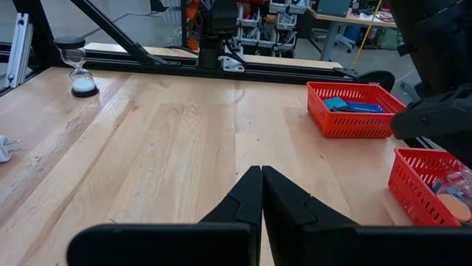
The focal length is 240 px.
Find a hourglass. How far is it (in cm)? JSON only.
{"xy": [69, 44], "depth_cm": 39.8}
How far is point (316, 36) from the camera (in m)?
3.329
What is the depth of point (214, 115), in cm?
43.5
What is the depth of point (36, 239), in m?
0.231
